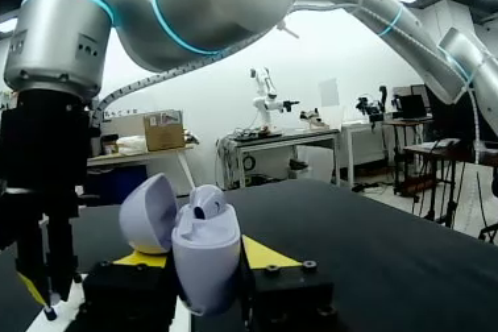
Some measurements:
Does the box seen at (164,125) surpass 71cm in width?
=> No.
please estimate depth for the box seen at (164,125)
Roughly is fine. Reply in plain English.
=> The depth of the box seen at (164,125) is 96in.
